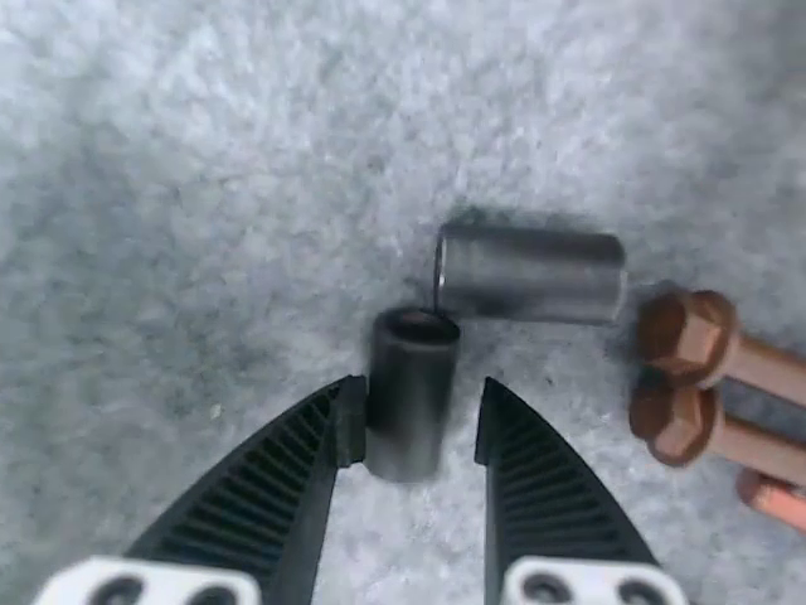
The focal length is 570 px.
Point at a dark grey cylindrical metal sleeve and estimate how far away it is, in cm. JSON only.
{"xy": [494, 271], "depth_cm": 10.4}
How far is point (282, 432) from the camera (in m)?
0.104
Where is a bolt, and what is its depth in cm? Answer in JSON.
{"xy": [684, 422], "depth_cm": 11.6}
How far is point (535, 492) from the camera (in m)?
0.097
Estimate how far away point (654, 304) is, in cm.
12.0
